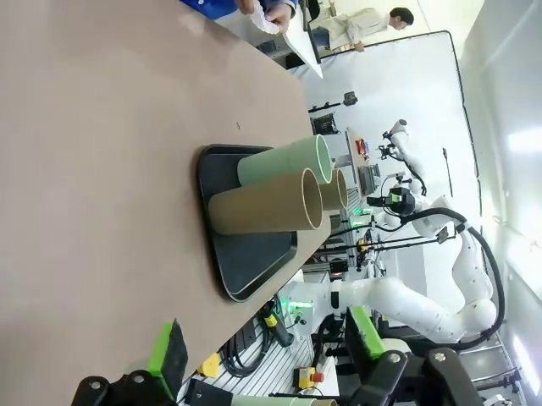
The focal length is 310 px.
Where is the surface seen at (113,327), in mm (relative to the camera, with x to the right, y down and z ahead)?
(-158, 123, 278)

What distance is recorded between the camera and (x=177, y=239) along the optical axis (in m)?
0.394

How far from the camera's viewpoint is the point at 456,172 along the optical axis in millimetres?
2863

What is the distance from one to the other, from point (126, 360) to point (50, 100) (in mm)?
281

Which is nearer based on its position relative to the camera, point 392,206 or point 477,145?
point 392,206

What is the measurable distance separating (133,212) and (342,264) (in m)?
2.227

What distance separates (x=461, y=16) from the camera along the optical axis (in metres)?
2.792

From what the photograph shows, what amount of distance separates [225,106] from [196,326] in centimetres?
39.2

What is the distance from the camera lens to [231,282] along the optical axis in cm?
48.8

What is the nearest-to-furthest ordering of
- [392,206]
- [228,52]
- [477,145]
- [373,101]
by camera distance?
[228,52] < [392,206] < [373,101] < [477,145]

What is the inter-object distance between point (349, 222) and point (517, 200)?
214.7 centimetres

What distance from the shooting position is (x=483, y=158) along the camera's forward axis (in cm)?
295.9

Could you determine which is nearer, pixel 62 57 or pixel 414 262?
pixel 62 57

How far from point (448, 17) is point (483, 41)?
60.9 centimetres

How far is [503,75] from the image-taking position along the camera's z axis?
2.375 m

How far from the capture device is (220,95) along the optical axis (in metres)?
0.546

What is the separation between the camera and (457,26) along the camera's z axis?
286.2cm

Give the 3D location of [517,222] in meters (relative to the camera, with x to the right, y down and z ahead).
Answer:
(2.786, 0.139, 2.603)

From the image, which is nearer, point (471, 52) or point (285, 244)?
point (285, 244)

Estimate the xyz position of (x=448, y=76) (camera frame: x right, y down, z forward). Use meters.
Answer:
(1.707, -1.245, 2.336)

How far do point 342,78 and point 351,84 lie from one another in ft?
0.337

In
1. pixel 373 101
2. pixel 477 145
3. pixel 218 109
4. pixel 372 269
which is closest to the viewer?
pixel 218 109

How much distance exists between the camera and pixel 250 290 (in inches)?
20.58
